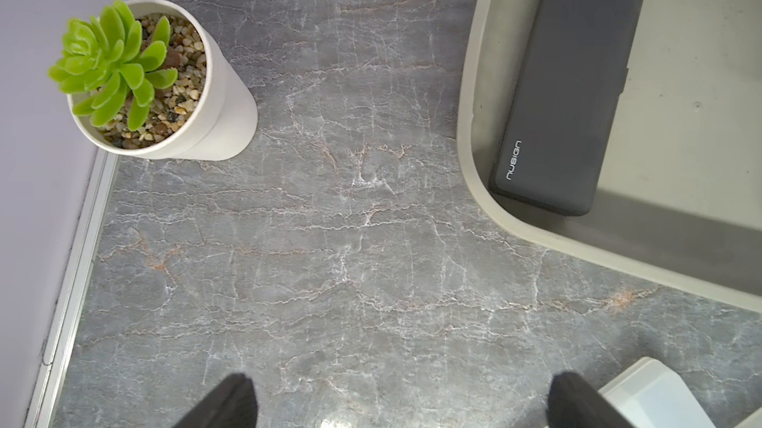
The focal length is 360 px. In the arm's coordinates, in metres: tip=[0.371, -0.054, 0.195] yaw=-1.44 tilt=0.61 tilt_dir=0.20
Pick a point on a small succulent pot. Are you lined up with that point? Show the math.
Small succulent pot: at (147, 79)
Where the gripper would land, going straight down: (405, 293)
Offset right in the image ≈ -0.145 m
Offset up in the image ≈ 0.123 m
Image right, in the arm's axes = (cos(yaw), sin(yaw)) = (cos(-1.44), sin(-1.44)) = (0.130, -0.991)
Image up, in the arm's axes = (-sin(yaw), cos(yaw)) = (0.991, 0.130)
Move = offset right × image right + offset up × image up = -0.145 × (0.130, -0.991) + 0.123 × (0.991, 0.130) = (0.103, 0.160) m
Goal = tip + move = (0.371, -0.054) + (0.103, 0.160) = (0.474, 0.106) m
Length of the move = √(0.103² + 0.160²) = 0.190 m
Lined up (within 0.02 m)? 0.190 ≥ 0.02, so no
